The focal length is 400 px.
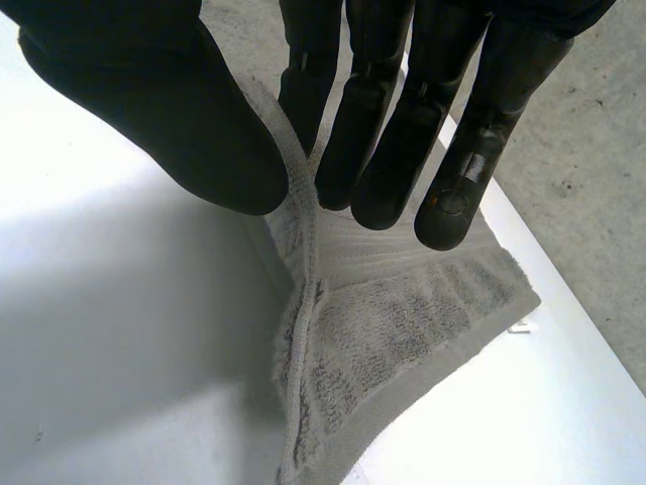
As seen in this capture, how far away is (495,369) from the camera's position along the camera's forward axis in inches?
11.49

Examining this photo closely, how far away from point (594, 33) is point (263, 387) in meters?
0.65

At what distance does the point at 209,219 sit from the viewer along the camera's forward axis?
180 mm

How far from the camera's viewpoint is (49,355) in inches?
4.69

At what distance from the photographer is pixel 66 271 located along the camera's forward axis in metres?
0.13

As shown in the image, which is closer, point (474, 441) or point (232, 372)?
point (232, 372)

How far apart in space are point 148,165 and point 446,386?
8.18 inches

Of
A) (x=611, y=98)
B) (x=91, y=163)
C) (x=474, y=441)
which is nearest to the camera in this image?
(x=91, y=163)

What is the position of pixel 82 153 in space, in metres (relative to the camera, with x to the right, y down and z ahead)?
(-0.095, -0.034, 0.158)

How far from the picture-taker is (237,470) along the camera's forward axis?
134 millimetres

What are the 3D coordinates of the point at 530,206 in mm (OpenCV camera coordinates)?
(326, -50, 612)

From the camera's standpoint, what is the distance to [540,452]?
0.27 metres

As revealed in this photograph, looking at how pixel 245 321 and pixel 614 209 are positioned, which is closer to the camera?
pixel 245 321

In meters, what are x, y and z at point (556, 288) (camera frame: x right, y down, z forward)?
(0.324, 0.067, 0.539)

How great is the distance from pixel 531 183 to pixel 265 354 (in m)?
0.58

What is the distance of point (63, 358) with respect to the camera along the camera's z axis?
121 mm

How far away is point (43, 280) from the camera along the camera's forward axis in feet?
0.42

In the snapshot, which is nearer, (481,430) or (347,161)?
(347,161)

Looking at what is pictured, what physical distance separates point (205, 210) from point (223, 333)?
0.06 meters

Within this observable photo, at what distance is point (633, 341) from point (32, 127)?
70.2 centimetres

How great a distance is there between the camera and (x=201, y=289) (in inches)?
6.30

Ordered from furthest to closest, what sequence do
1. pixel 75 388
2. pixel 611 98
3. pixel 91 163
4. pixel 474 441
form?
pixel 611 98 → pixel 474 441 → pixel 91 163 → pixel 75 388

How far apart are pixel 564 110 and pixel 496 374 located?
1.505 feet
